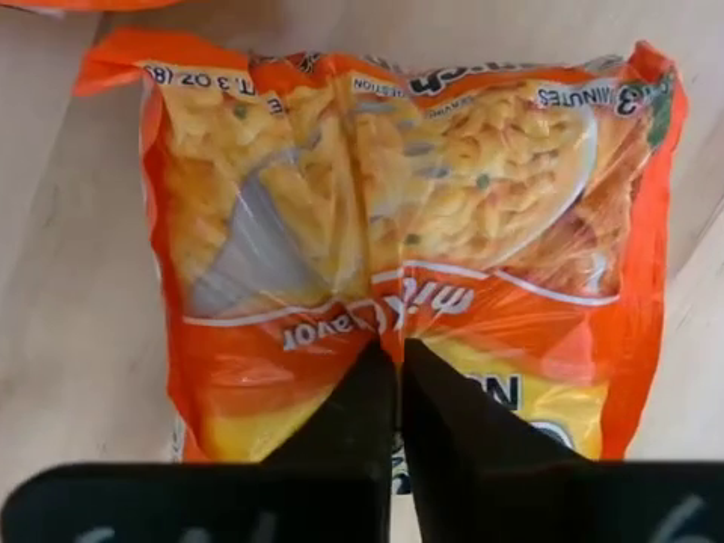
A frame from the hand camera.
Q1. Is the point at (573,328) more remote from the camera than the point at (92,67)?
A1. yes

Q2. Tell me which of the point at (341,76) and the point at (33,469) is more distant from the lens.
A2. the point at (33,469)

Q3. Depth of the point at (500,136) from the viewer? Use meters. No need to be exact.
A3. 0.10 m

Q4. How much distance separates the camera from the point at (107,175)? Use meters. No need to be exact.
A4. 0.11 m

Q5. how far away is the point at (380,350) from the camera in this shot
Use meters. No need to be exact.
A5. 0.10 m

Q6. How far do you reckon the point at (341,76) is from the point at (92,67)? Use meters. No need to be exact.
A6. 0.05 m

